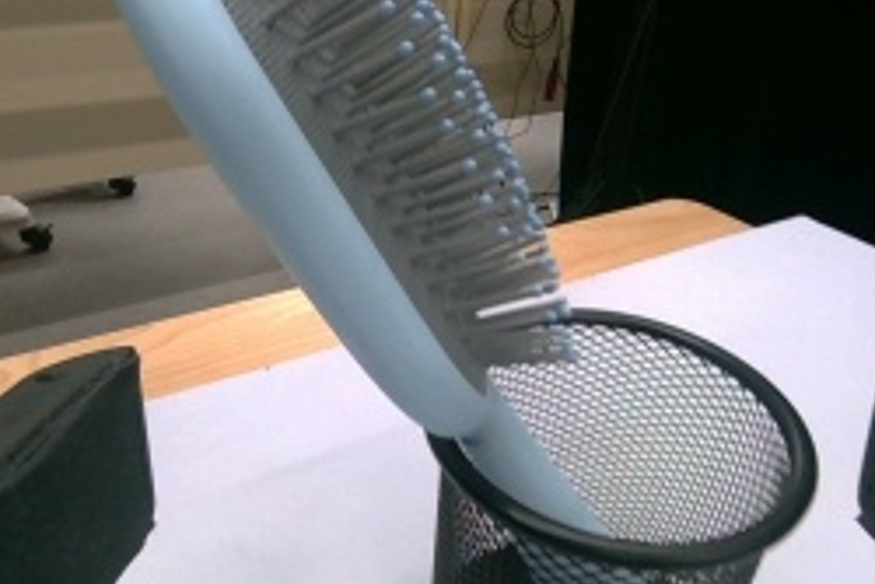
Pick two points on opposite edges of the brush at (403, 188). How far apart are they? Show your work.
Real size ~ 4.0 cm
Edge pixels: (283, 260), (499, 131)
Size in pixels = sqrt((499 - 283)**2 + (260 - 131)**2) = 252 px
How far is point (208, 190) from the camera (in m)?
2.07
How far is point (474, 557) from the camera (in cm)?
17.2
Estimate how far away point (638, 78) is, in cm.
132.5
